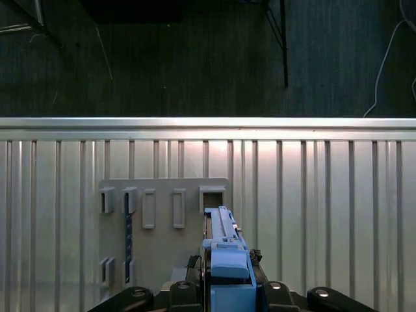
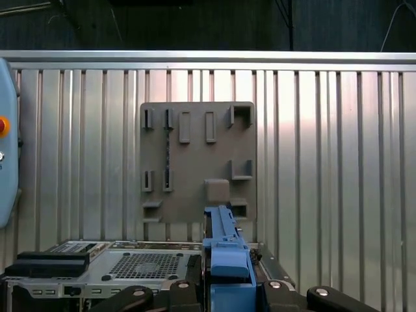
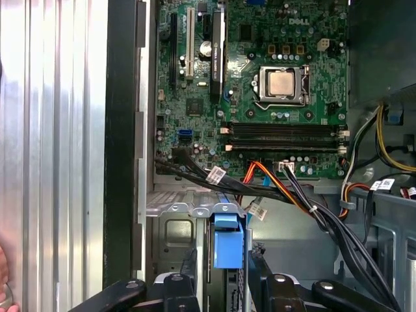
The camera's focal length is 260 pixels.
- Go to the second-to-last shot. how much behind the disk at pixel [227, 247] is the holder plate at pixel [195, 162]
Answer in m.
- The holder plate at pixel [195, 162] sits 0.320 m further back.
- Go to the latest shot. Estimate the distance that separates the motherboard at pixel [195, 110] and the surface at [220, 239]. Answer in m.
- They're about 0.186 m apart.
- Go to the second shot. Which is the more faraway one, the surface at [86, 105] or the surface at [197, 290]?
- My answer is the surface at [86, 105].
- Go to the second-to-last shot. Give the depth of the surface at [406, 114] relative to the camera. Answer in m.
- It's about 0.478 m away.
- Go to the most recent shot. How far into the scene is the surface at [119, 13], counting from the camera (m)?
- It's 0.168 m away.
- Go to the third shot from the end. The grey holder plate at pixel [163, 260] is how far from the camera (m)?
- Approximately 0.402 m.
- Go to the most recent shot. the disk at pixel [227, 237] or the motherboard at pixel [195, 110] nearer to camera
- Closer: the disk
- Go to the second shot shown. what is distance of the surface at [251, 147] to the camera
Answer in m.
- Around 0.467 m.
